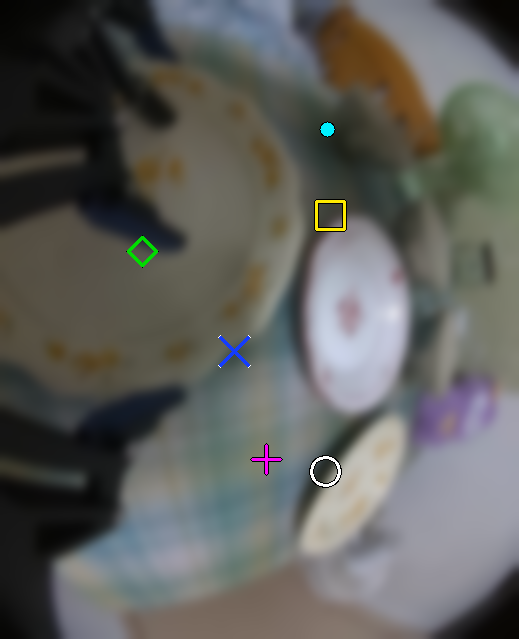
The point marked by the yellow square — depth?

217 mm

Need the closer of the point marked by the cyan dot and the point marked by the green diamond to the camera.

the point marked by the green diamond

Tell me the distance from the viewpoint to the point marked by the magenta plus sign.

183 mm

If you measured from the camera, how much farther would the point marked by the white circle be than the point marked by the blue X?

56 mm

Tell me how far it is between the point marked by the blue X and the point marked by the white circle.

182 mm

